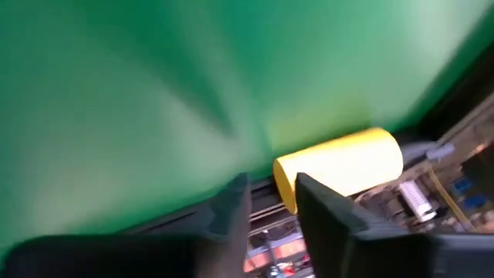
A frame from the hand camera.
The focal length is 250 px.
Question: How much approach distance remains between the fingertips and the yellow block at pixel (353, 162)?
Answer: 0.022 metres.

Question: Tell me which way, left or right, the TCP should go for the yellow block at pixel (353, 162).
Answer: Right.

